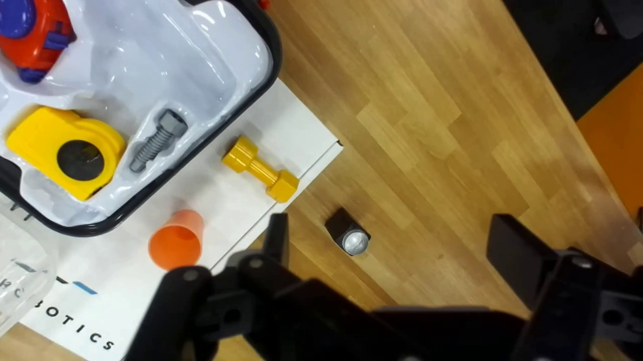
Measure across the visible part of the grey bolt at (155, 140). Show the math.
Real size ≈ 5.5 cm
Opposite edges: (129, 167), (180, 116)
Size in the image = √((180 - 129)² + (167 - 116)²) = 72 px
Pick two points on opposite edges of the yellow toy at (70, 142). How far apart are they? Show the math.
Real size ≈ 5.0 cm
Opposite edges: (45, 176), (89, 118)
Size in the image = √((89 - 45)² + (176 - 118)²) = 73 px
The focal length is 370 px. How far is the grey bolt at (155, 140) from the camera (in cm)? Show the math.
Depth = focal length × real size / size in the image = 370 × 5.5 / 72 = 28.3 cm
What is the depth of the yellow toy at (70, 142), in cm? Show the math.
Depth = focal length × real size / size in the image = 370 × 5.0 / 73 = 25.3 cm
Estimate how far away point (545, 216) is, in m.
0.573
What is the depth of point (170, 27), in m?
0.270
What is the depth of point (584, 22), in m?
1.407
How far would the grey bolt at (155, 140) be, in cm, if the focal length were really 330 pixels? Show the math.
Depth = focal length × real size / size in the image = 330 × 5.5 / 72 = 25.2 cm
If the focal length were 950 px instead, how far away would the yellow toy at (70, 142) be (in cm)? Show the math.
Depth = focal length × real size / size in the image = 950 × 5.0 / 73 = 65.1 cm
